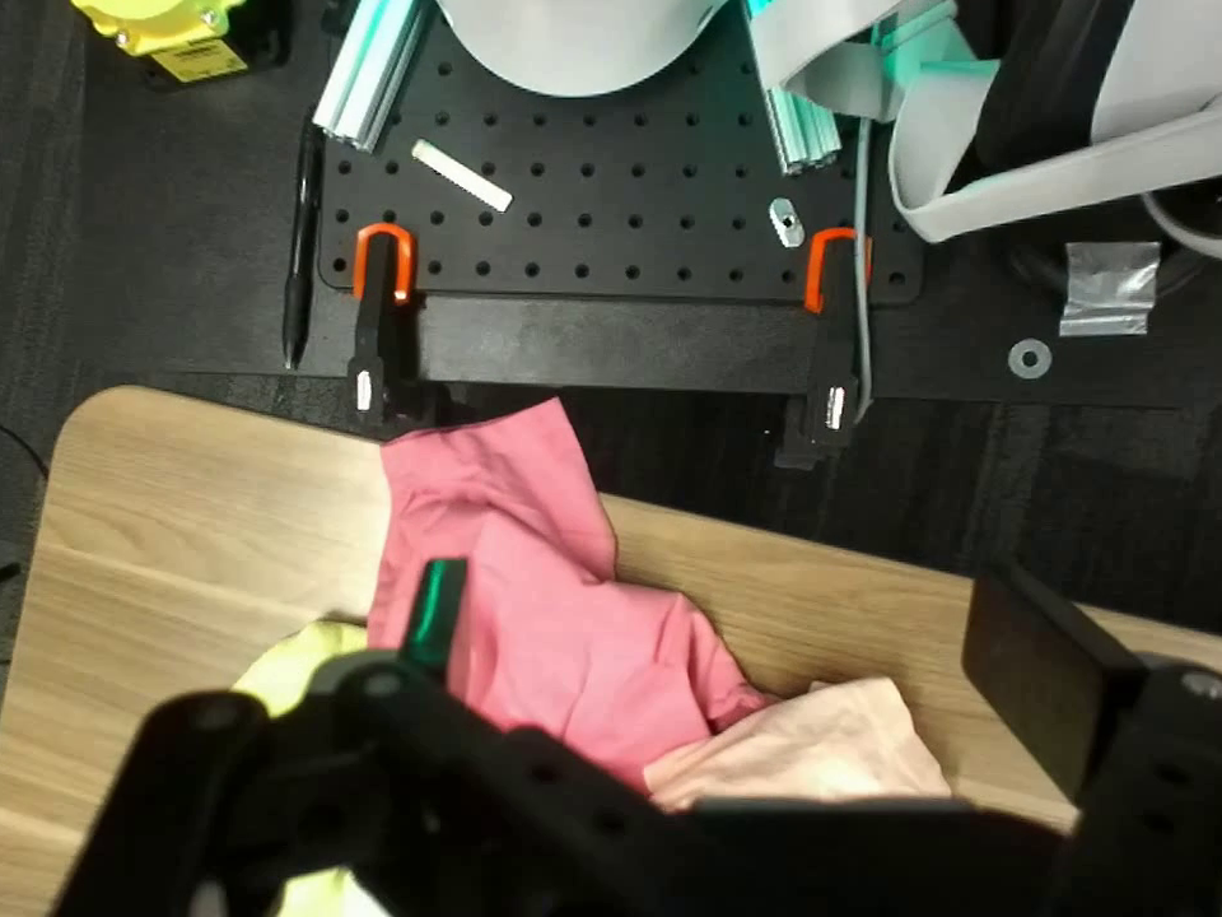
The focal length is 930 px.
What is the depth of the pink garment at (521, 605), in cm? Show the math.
Physical size ~ 23.1 cm
Endpoints: (404, 439), (643, 779)
Apparent size = sqrt((643 - 404)**2 + (779 - 439)**2) = 416 px
Depth = focal length * physical size / apparent size = 930 * 23.1 / 416 = 51.6 cm
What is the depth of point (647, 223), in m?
0.470
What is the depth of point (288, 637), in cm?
55.3
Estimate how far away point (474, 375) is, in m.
0.492
